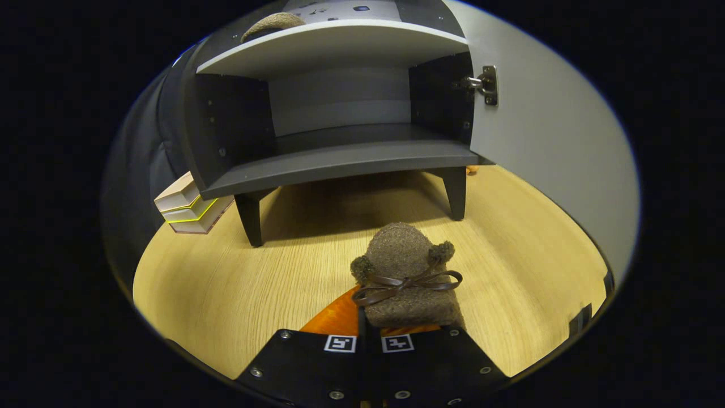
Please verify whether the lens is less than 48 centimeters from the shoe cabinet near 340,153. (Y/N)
Y
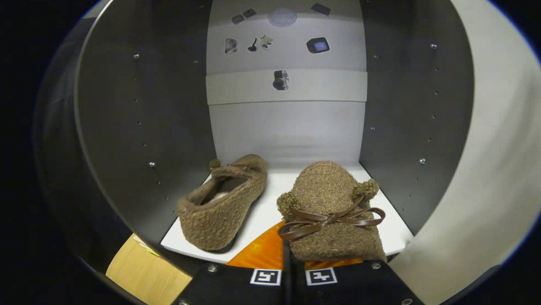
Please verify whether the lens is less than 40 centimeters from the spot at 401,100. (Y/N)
Y
